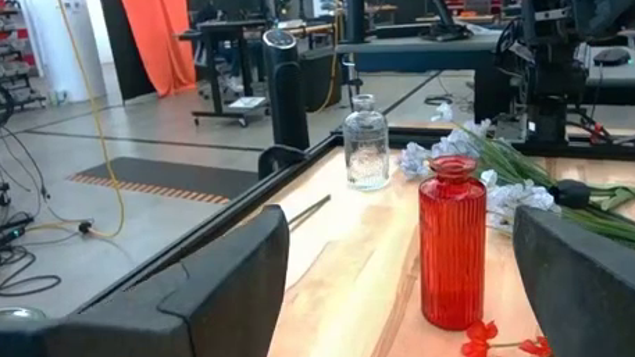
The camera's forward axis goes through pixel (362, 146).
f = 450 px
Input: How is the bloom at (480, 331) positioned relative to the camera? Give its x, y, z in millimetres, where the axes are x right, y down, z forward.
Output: (87, 137, 331)
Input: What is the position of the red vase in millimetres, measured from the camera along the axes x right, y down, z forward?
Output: (65, 33, 328)
